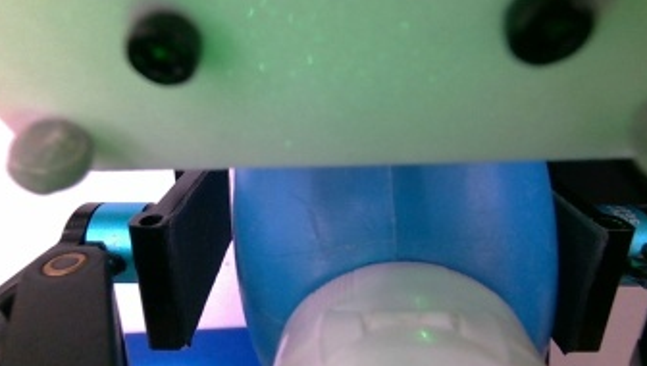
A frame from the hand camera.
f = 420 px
- Need depth of the spot at (274, 322) from the camera. A rough figure will do.
- Approx. 3 in.
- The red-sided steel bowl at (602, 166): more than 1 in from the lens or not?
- Not found.
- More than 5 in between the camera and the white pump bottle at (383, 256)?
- No white pump bottle visible.
- At which pixel can you see a blue bottle, and how far away, in inches?
- (395, 226), 3 in
